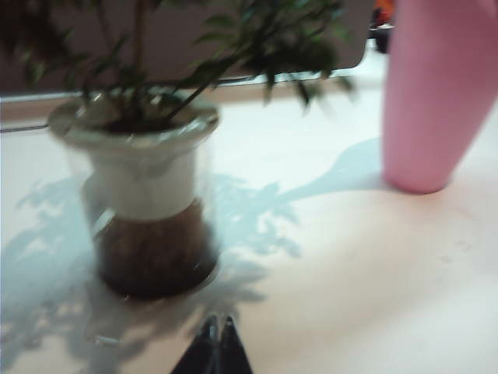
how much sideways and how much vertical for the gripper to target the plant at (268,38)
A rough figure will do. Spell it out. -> fifteen millimetres right and fifty-five millimetres up
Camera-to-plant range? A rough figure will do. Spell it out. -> two hundred six millimetres
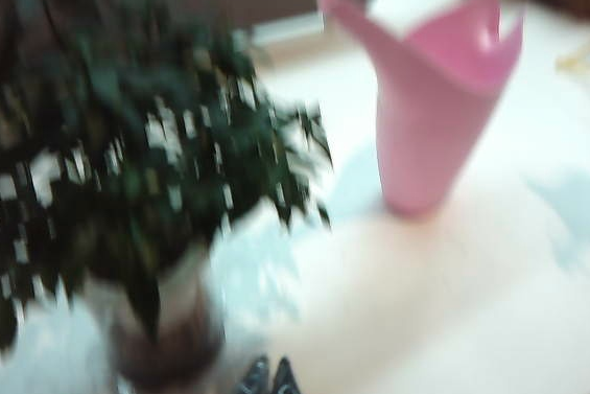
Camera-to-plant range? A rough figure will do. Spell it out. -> two hundred twenty-one millimetres
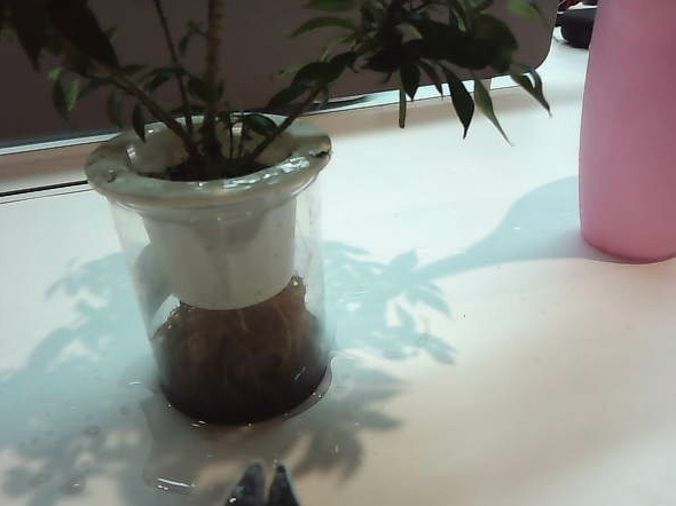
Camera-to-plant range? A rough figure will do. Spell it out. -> one hundred ninety-seven millimetres
